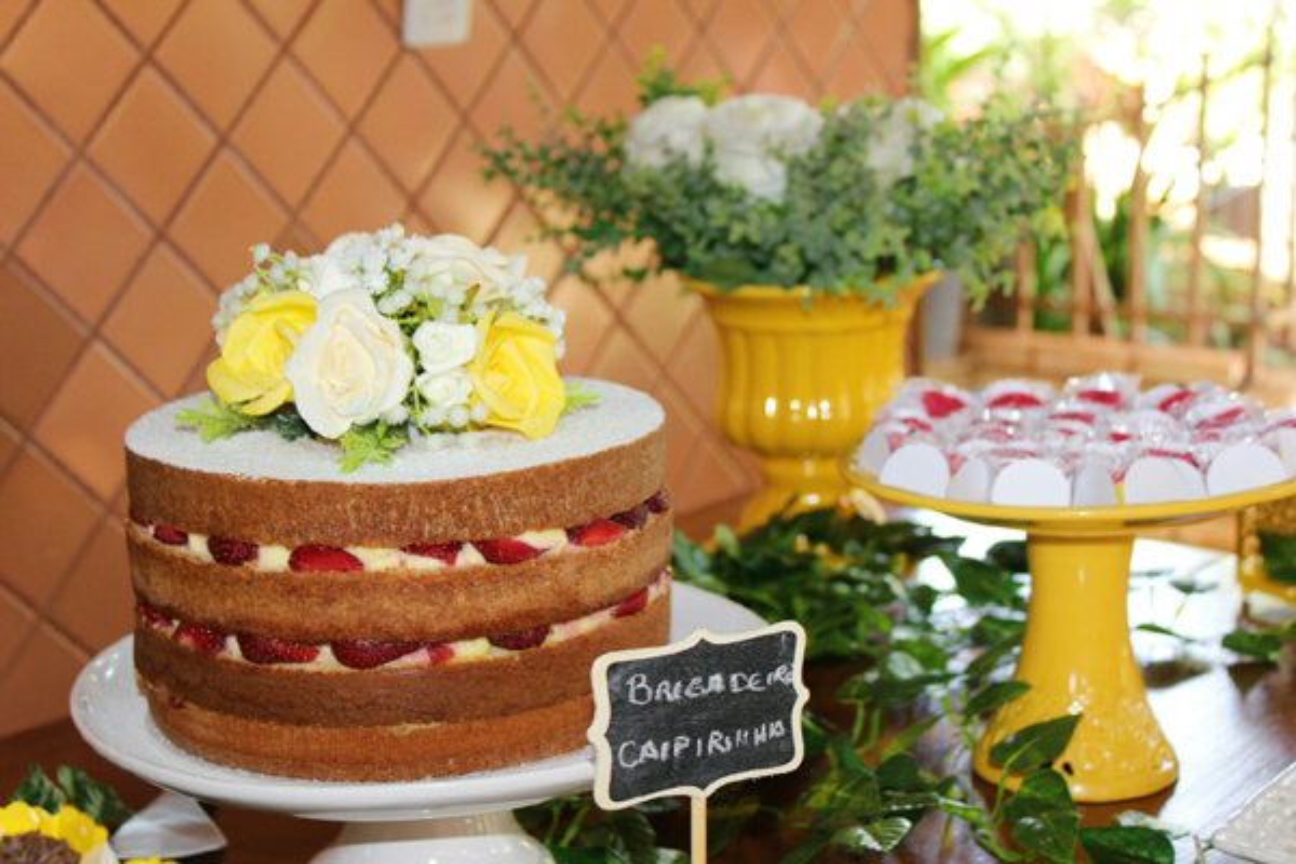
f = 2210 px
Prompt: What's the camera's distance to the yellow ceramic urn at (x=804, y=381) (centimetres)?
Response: ~153 centimetres

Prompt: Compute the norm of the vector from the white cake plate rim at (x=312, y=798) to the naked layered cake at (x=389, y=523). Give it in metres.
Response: ~0.13 metres

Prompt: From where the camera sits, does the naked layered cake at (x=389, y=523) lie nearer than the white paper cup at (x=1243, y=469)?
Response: yes

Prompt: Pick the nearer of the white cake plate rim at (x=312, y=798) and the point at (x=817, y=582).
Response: the white cake plate rim at (x=312, y=798)

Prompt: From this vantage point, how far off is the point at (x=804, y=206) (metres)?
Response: ~1.40 metres

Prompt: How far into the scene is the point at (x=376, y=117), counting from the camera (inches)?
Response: ~63 inches

